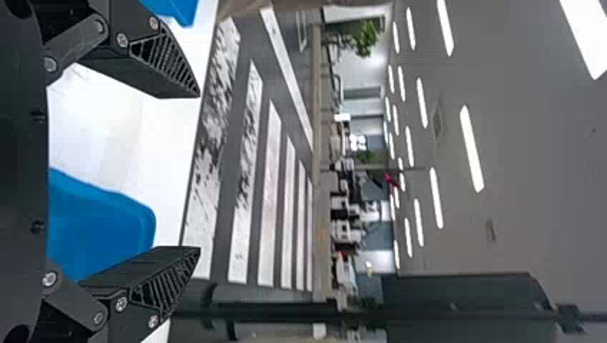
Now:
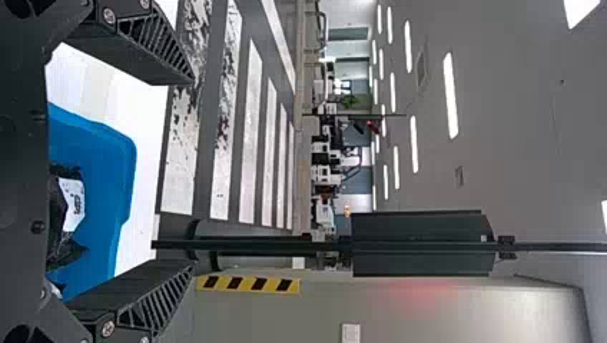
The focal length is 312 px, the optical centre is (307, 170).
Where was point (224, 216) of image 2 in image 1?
[242, 279]
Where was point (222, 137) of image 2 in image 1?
[242, 196]
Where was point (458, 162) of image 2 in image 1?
[488, 215]
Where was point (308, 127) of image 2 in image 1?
[326, 184]
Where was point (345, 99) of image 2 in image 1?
[362, 154]
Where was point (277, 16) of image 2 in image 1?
[294, 79]
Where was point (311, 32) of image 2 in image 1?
[326, 92]
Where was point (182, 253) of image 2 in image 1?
[198, 322]
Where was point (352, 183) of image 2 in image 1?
[373, 239]
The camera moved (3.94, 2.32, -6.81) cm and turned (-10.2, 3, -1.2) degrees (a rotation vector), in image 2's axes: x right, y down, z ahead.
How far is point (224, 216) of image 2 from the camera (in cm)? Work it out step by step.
Same point in image 1: (242, 279)
Lens distortion: small
Corrected for the turn = (242, 279) rotated by (10.2, -3, 1.2) degrees = (226, 219)
Parallax in y = 219 - 216 = 3 px, too small to triangulate
Depth by eye: about 293.6 cm
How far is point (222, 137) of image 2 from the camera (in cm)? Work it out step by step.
Same point in image 1: (242, 196)
Lens distortion: small
Corrected for the turn = (242, 196) rotated by (10.2, -3, 1.2) degrees = (225, 139)
Parallax in x = 225 - 222 = 3 px, too small to triangulate
Depth by eye: about 288.9 cm
